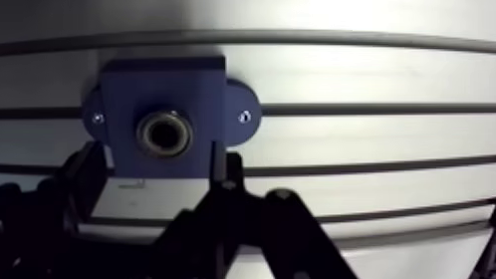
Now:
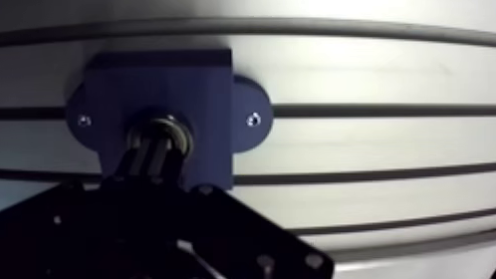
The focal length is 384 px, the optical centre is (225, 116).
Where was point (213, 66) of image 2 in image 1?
[209, 71]
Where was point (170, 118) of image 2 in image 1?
[174, 114]
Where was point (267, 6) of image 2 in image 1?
[254, 20]
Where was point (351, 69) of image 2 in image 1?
[328, 73]
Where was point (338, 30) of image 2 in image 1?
[316, 39]
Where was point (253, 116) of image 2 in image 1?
[244, 113]
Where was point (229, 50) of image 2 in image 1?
[223, 57]
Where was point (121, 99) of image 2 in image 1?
[130, 99]
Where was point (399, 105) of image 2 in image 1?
[375, 104]
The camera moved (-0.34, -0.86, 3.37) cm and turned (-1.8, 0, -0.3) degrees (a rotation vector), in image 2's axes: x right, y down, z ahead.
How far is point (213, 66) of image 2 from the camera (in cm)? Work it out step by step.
Same point in image 1: (209, 71)
Lens distortion: small
Without the rotation = (209, 71) rotated by (1.8, 0, 0.3) degrees = (209, 59)
Shift in y = 59 − 66 = -7 px, too small to triangulate
Estimated depth ≈ 18.1 cm
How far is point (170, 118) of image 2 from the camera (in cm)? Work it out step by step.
Same point in image 1: (174, 114)
Lens distortion: small
Without the rotation = (174, 114) rotated by (1.8, 0, 0.3) degrees = (174, 102)
Shift in y = 102 − 118 = -16 px
Pixels from centre = 102 − 116 = -14 px
Depth = (focal length × move down − pixels from centre × move ahead) / shift = (384 × (-0.86) − (-14) × 3.37) / (-16) = (-330.24 − (-47.18)) / (-16) = -283.06 / (-16) = 17.7 cm
